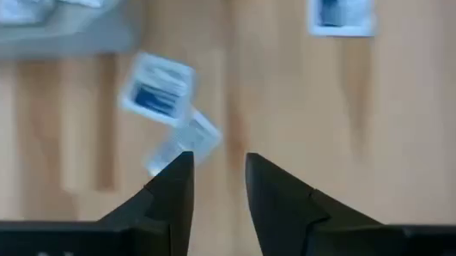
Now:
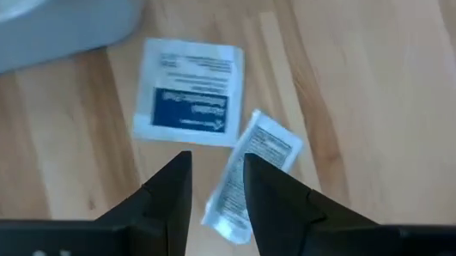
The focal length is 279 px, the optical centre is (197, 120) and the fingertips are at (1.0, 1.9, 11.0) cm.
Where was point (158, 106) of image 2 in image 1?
[139, 93]
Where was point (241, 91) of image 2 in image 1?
[189, 95]
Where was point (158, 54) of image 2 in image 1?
[145, 63]
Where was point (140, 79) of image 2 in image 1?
[131, 75]
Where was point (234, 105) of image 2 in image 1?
[182, 102]
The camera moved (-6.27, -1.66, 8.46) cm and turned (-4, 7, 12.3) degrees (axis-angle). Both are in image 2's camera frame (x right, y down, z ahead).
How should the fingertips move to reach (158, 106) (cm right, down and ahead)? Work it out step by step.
Same point in image 1: (139, 93)
Lens distortion: small
Without the rotation = (139, 93) rotated by (4, -7, -12.3) degrees = (95, 89)
Disparity in x = 95 - 158 = -63 px
Pixels from centre = 95 - 197 = -102 px
Depth = (focal length · move right - pixels from centre · move ahead) / disparity = (279 · (-6.27) - (-102) · 8.46) / (-63) = (-1749.33 - (-862.92)) / (-63) = -886.41 / (-63) = 14.1 cm
Right of the camera = (x - centre x) · depth / focal length = (158 - 197) · 14.1 / 279 = -2.0 cm
Down from the camera = (y - centre y) · depth / focal length = (106 - 120) · 14.1 / 279 = -0.7 cm
Offset = (right, down, depth) - fingertips = (-2.0, -0.7, 14.1) - (1.0, 1.9, 11.0) = (-3.0, -2.6, 3.1) cm
Between the fingers? no
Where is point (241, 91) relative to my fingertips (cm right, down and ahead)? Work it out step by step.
Same point in image 1: (189, 95)
Lens distortion: small
Without the rotation = (189, 95) rotated by (4, -7, -12.3) degrees = (147, 81)
Disparity in x = 147 - 241 = -94 px
Pixels from centre = 147 - 197 = -50 px
Depth = (focal length · move right - pixels from centre · move ahead) / disparity = (279 · (-6.27) - (-50) · 8.46) / (-94) = (-1749.33 - (-423)) / (-94) = -1326.33 / (-94) = 14.1 cm
Right of the camera = (x - centre x) · depth / focal length = (241 - 197) · 14.1 / 279 = 2.2 cm
Down from the camera = (y - centre y) · depth / focal length = (91 - 120) · 14.1 / 279 = -1.5 cm
Offset = (right, down, depth) - fingertips = (2.2, -1.5, 14.1) - (1.0, 1.9, 11.0) = (1.2, -3.4, 3.1) cm
Between the fingers? no
